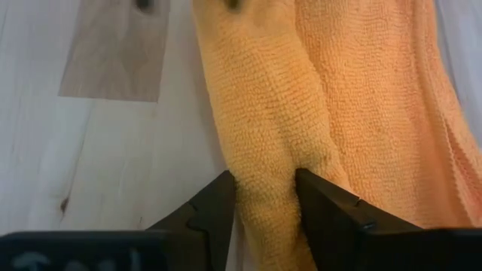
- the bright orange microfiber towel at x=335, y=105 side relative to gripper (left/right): Right
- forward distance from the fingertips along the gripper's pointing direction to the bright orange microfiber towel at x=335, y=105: 0.012 metres
